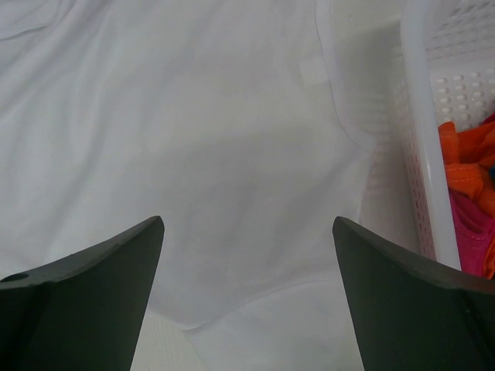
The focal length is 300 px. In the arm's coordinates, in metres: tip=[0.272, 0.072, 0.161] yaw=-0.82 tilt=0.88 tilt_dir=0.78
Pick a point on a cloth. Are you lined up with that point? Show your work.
Cloth: pixel (475, 227)
Where the gripper would land if it went straight down: (253, 207)
Gap right in the picture ≈ 0.145 m
Gap up in the picture ≈ -0.008 m
Picture right, in the arm's axes = (cos(yaw), sin(yaw)) = (cos(-0.82), sin(-0.82)) = (0.682, -0.731)
Picture up, in the arm's axes = (-sin(yaw), cos(yaw)) = (0.731, 0.682)
Move = gap right * picture right + gap up * picture up = 0.145 * (0.682, -0.731) + (-0.008) * (0.731, 0.682) = (0.093, -0.111) m
Target = tip + move = (0.272, 0.072) + (0.093, -0.111) = (0.365, -0.039) m
Length of the move = sqrt(0.093^2 + (-0.111)^2) = 0.145 m
Lined up (within 0.02 m)? 0.145 >= 0.02, so no
